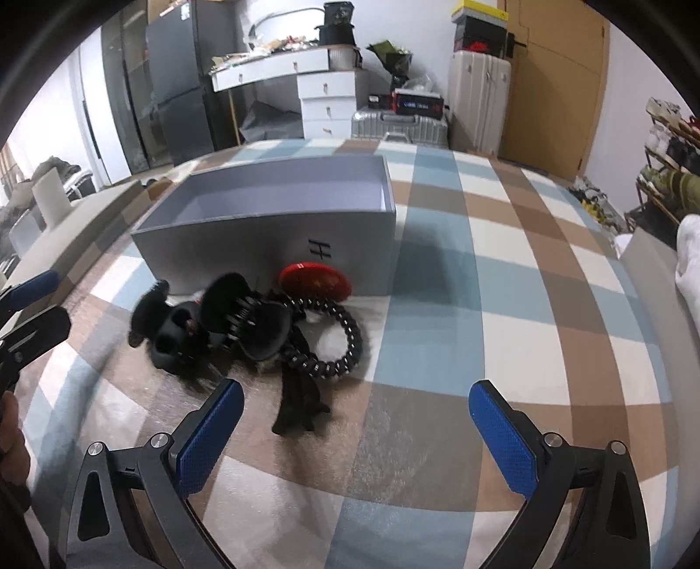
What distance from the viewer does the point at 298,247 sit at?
0.486 feet

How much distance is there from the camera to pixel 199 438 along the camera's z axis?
0.07m

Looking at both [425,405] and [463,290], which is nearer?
[425,405]

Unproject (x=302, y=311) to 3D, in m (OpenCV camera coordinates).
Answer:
(-0.034, 0.004, 0.162)

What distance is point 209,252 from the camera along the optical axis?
14.9 cm

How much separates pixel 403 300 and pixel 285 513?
14.6 cm

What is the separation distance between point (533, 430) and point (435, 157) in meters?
0.41

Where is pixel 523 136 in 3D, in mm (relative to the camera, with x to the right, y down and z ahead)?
(1205, -1221, 1407)

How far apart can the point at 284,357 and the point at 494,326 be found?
13.2cm

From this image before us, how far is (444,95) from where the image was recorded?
4.358ft

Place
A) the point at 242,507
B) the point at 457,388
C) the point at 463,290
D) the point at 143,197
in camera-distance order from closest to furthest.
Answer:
the point at 242,507 → the point at 457,388 → the point at 463,290 → the point at 143,197

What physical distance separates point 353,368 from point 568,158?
2353mm

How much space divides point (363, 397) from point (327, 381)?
2.1 centimetres

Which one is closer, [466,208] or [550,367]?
[550,367]

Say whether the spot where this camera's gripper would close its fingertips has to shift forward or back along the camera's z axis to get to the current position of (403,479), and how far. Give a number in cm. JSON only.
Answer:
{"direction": "back", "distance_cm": 2.2}

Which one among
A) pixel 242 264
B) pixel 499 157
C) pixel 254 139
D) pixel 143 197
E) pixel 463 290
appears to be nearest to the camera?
pixel 242 264

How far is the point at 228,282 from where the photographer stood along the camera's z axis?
12.0 cm

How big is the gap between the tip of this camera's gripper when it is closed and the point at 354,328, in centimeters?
3.3

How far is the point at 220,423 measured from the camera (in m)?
0.08

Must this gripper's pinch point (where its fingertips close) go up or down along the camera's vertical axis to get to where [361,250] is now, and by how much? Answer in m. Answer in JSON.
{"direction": "up", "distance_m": 0.067}

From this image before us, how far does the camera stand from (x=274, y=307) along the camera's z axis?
0.429 ft

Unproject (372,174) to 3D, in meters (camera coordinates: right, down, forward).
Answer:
(0.012, -0.106, 0.204)

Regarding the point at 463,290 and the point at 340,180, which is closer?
the point at 463,290

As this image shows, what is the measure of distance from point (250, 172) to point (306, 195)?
0.05m

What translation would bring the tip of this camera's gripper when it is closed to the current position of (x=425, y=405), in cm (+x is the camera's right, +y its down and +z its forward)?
(3.4, 1.7, 0.3)

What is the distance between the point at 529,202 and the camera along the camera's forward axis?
0.942ft

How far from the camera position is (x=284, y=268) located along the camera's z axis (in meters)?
0.16
